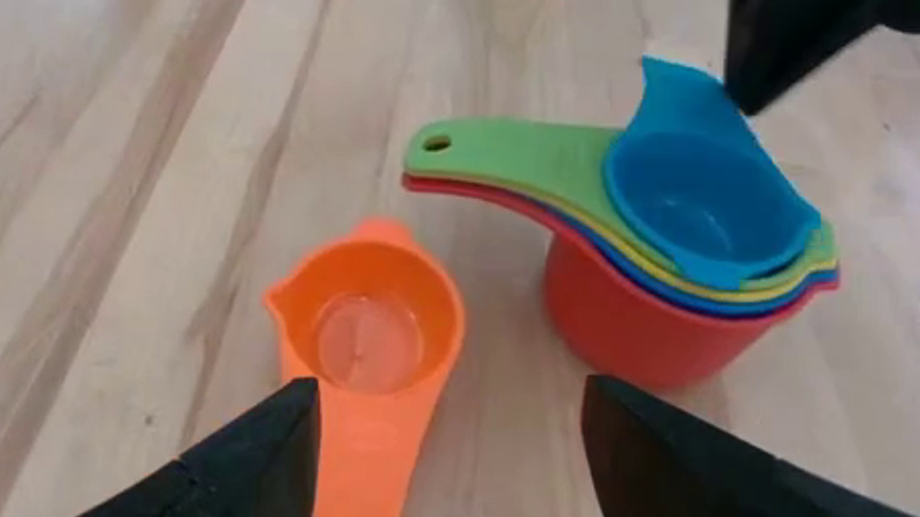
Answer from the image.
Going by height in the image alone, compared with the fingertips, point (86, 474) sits lower.
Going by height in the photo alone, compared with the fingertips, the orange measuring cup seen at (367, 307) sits higher.
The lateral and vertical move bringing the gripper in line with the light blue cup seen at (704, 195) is 10.4 centimeters right and 0.5 centimeters up.
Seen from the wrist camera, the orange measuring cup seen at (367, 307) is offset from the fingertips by 1.7 centimeters left.
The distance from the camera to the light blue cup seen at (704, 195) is 23.5 centimeters.
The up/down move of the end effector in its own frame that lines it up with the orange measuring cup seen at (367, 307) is 3.2 centimeters down.
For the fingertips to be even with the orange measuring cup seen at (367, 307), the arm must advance 12.2 centimeters.
